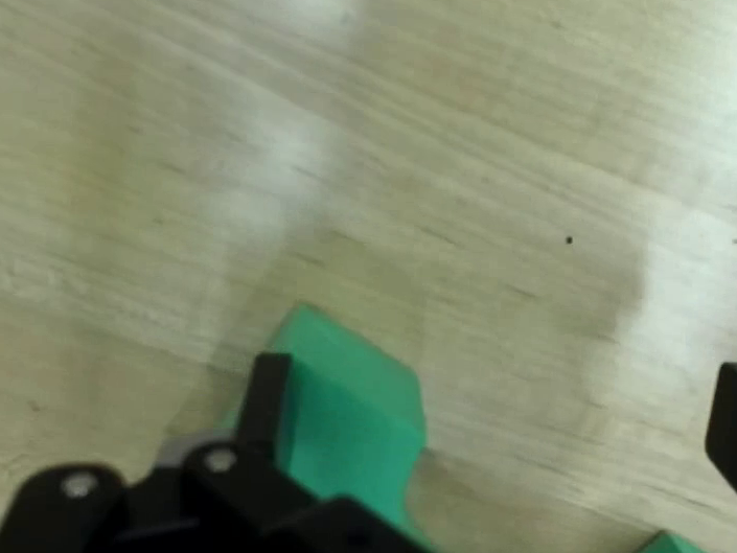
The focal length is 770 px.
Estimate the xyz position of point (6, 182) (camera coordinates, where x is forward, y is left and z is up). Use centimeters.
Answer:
(18.7, 8.8, 2.3)

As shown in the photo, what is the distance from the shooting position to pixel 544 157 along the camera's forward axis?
0.18 meters

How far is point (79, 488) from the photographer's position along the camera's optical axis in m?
0.10

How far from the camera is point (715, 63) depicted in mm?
178

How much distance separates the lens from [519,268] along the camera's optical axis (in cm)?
19.0

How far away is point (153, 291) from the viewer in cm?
19.3

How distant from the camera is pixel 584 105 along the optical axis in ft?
0.59

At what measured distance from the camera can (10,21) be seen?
178 mm

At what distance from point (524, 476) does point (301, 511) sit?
4.79 inches

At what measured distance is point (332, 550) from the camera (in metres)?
0.09

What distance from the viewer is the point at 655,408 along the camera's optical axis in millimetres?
198

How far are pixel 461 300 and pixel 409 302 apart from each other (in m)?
0.01

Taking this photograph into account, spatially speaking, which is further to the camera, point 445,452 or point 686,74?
point 445,452

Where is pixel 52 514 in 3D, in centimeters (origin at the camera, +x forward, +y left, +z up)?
(9.7, 4.0, -3.1)

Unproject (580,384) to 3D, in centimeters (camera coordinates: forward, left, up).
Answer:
(19.7, -5.5, -2.8)

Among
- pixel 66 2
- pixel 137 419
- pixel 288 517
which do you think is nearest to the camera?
pixel 288 517

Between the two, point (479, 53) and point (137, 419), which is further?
point (137, 419)

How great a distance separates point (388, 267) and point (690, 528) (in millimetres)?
110

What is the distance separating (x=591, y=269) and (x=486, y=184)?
34mm

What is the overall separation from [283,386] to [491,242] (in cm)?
7.4

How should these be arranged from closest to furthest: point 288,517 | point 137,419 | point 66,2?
point 288,517
point 66,2
point 137,419

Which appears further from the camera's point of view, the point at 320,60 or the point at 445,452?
the point at 445,452

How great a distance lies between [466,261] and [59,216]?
0.10m
